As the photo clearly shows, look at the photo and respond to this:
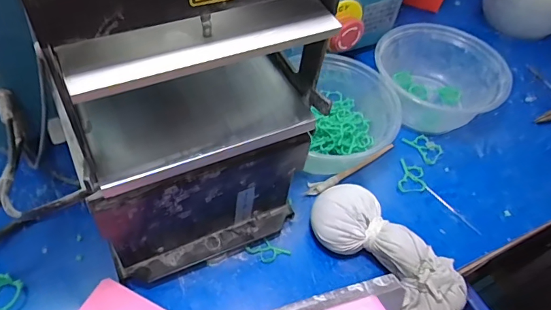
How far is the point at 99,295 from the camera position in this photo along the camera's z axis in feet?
1.028

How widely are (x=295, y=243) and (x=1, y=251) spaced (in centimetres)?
25.1

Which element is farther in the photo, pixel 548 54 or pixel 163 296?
pixel 548 54

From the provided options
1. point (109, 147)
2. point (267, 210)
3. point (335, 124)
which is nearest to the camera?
point (109, 147)

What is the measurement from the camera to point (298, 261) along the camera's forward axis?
14.66 inches

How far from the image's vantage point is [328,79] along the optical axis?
18.55 inches

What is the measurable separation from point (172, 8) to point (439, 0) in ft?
1.715

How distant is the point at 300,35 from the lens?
21.6 cm

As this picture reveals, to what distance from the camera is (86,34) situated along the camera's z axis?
0.166 m

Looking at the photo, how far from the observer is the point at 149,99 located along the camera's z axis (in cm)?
27.0

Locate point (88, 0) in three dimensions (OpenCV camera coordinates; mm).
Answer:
(-69, -57, 157)

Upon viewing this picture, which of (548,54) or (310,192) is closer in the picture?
(310,192)

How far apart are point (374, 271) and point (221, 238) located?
0.441 feet

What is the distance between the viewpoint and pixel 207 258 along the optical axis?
1.155 ft

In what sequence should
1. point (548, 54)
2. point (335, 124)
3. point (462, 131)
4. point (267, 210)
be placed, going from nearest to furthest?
point (267, 210) < point (335, 124) < point (462, 131) < point (548, 54)

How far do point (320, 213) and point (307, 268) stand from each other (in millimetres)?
49

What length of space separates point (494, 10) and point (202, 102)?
1.620 ft

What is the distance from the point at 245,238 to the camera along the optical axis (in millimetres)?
364

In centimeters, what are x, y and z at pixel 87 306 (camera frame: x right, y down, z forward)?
(-13.8, 11.2, 30.6)

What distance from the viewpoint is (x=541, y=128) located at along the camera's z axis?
0.497 m

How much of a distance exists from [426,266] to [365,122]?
157 millimetres

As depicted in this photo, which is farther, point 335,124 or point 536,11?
point 536,11

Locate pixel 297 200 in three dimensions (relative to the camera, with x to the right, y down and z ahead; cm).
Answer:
(2.1, 4.4, 41.1)
